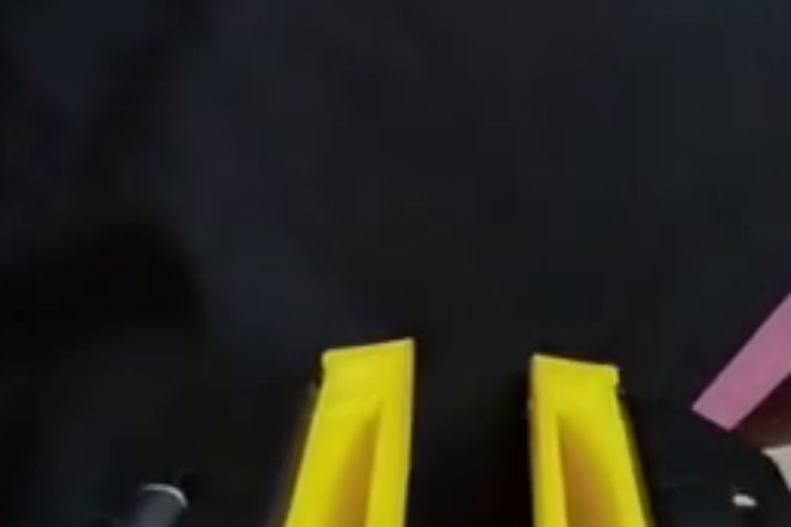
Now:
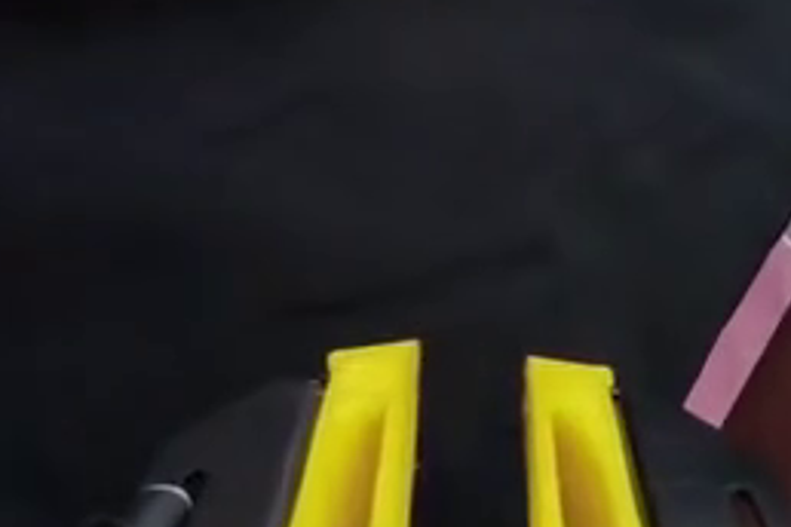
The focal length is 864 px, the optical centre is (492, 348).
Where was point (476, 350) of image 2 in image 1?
[766, 30]
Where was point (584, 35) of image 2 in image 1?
out of view
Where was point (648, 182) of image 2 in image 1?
out of view
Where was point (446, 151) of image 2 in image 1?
out of view
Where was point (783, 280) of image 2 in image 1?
out of view
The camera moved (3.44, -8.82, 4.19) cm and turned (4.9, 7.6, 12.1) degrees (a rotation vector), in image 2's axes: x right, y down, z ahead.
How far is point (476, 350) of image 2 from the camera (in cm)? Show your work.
Same point in image 1: (766, 30)
Lens distortion: too large to triangulate
Depth by eye ≈ 22.1 cm
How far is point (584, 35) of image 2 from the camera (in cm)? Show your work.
Same point in image 1: out of view, so can't triangulate
Depth by eye ≈ 26.6 cm
